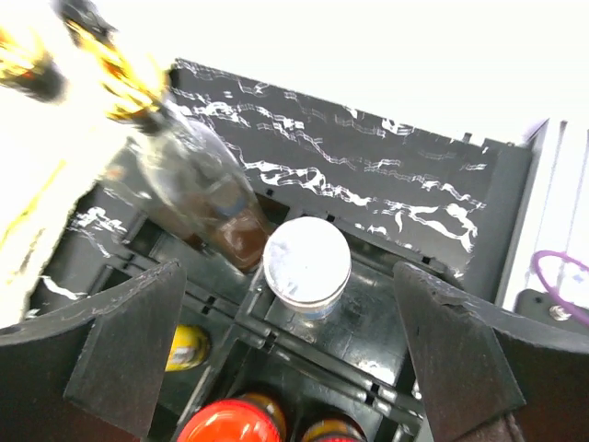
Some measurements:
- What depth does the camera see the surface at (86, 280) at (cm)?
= 41.3
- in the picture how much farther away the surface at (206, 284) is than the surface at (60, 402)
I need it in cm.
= 32.9
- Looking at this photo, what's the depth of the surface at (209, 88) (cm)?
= 49.0
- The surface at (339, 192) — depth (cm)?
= 42.0
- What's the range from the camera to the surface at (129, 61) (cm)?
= 14.8
